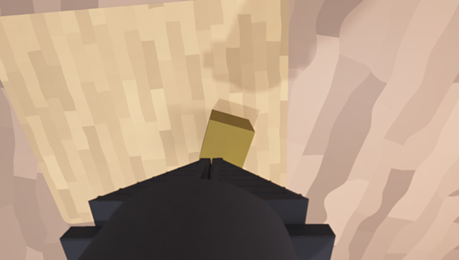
How far left/right must the TCP travel to sit in line with the cube at (227, 138)? (Unit: mm) A rough figure will do. Just the number. Use signs: + is left. Answer: -9
Say how far the tool tip is from the point at (0, 11). (Unit: mm) A rough figure will do. Just the number. Answer: 286
To get the point at (398, 245) straight ahead of the gripper, up or down in its camera view? Answer: down
Shift needed to aim at the point at (258, 40), excluding any forward motion? (Unit: mm) A rough figure will do. Just the number. Use signs: + is left and up. Answer: (-45, 83)
